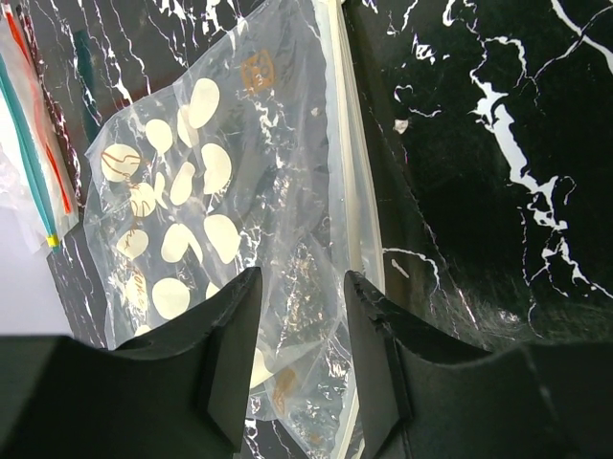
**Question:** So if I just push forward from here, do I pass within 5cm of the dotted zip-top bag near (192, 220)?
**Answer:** no

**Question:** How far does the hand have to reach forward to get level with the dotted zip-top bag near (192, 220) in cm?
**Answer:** 9

